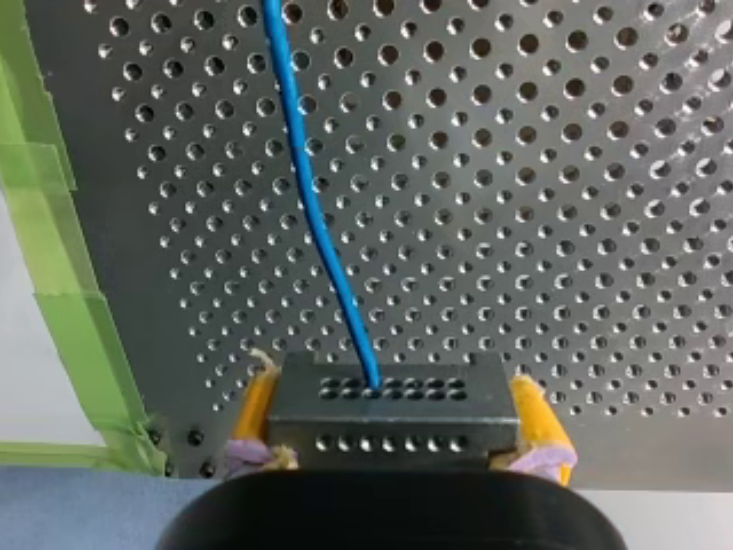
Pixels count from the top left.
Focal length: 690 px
Prompt: Give me the depth of the spot at pixel (143, 351).
(A) 26.7 centimeters
(B) 42.2 centimeters
Response: B

Prompt: In terms of distance from the camera, does the spot at pixel (198, 429) exceed the spot at pixel (587, 294)?
(A) No
(B) Yes
Response: B

Prompt: Which has the larger distance to the camera, the spot at pixel (489, 321) or the spot at pixel (686, 63)?
(A) the spot at pixel (686, 63)
(B) the spot at pixel (489, 321)
Response: B

Prompt: Which of the two, the spot at pixel (702, 331) or the spot at pixel (17, 482), is further from the camera?
(A) the spot at pixel (17, 482)
(B) the spot at pixel (702, 331)
Response: A

